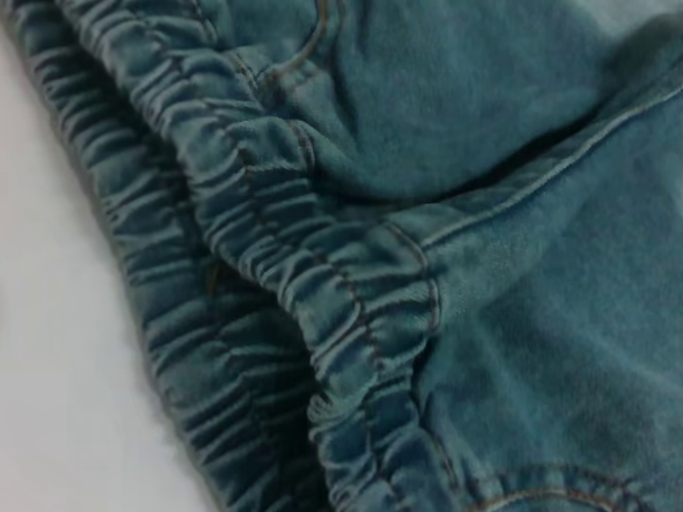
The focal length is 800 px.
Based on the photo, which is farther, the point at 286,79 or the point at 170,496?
the point at 286,79

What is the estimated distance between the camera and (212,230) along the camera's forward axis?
21.4 centimetres

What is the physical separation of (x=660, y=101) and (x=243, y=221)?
241 millimetres

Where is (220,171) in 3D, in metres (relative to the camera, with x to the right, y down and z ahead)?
(-0.033, -0.023, 0.216)

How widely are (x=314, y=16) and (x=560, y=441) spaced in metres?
0.17

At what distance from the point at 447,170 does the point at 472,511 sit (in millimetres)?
120

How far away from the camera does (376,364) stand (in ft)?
0.67

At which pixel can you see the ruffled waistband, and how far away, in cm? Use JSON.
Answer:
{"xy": [293, 278], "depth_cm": 20.3}

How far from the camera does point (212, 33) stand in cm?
24.7

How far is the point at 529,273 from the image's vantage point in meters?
0.29

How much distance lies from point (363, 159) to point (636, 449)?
0.14 m

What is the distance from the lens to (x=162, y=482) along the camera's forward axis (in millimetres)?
194

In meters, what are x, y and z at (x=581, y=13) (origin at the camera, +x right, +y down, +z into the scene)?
(0.114, -0.116, 0.393)

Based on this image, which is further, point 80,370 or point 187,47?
point 187,47

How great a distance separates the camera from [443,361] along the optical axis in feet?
0.80

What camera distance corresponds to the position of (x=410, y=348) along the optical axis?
8.45 inches

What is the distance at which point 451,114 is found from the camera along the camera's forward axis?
30.4 cm
